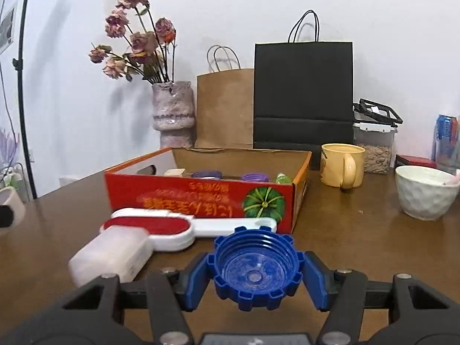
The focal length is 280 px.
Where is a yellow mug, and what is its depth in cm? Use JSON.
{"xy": [343, 165], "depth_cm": 52.2}
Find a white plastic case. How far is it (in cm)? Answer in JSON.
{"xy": [112, 260], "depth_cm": 23.8}
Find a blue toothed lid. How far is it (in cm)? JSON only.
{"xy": [256, 271], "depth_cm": 13.6}
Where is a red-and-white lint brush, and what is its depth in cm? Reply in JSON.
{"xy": [167, 226], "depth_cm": 32.9}
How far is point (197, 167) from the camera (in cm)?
62.2
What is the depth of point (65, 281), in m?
0.249
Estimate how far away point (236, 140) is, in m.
0.755
